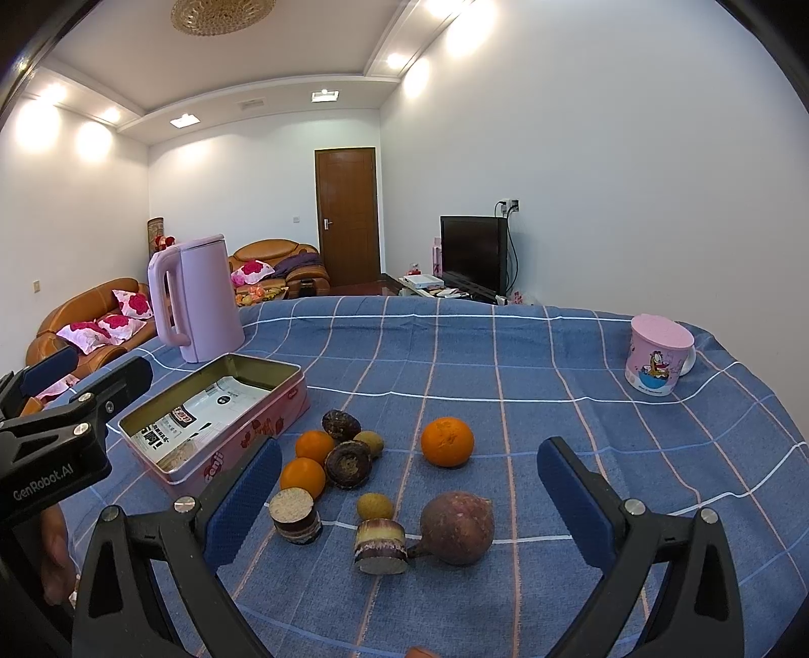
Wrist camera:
Is the largest broader than 1.3 in? Return JSON.
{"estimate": true}

Seen from the camera, does the reddish-brown fruit at (x=457, y=527) have to move closer or farther to get over to the largest? Return JSON.
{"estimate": "farther"}

The pink cartoon cup is the target. Which way does the largest have to move in the image to reach it, right or left? Return JSON.
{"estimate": "right"}

